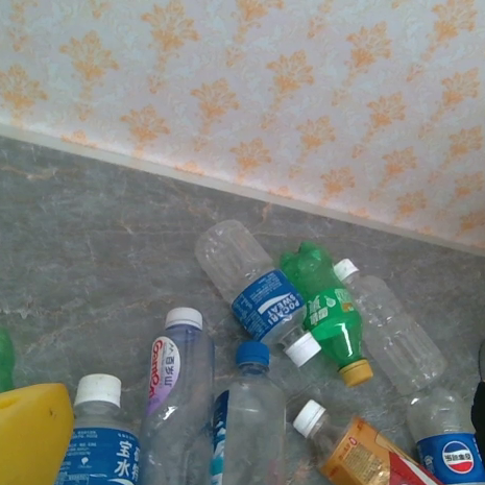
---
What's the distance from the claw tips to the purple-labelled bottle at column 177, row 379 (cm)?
23.2 centimetres
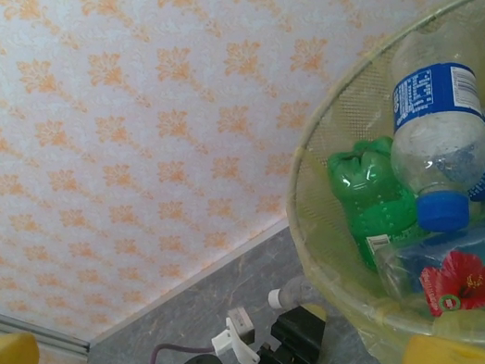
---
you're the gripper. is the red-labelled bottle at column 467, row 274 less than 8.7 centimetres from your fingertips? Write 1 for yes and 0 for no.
0
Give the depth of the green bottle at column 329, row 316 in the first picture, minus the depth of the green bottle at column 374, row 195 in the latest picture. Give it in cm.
12.5 centimetres
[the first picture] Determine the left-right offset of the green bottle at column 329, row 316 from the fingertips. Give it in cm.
Right 6.0 centimetres
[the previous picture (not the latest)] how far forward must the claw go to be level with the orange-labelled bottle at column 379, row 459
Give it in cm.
15.7 centimetres
